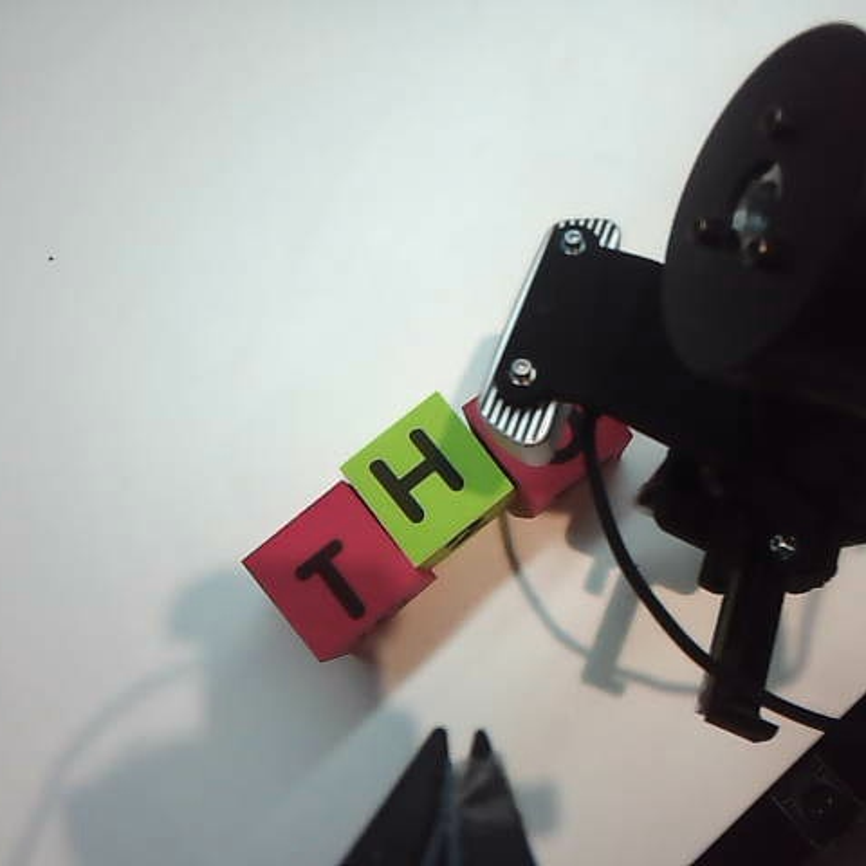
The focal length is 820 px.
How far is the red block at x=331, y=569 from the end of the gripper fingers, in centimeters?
Close to 23.9 centimeters.
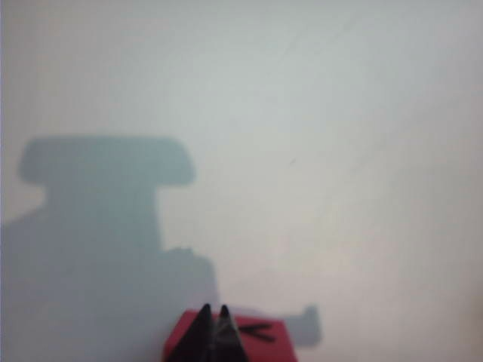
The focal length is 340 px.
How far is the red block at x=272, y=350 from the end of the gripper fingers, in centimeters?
Close to 8.5 centimeters.
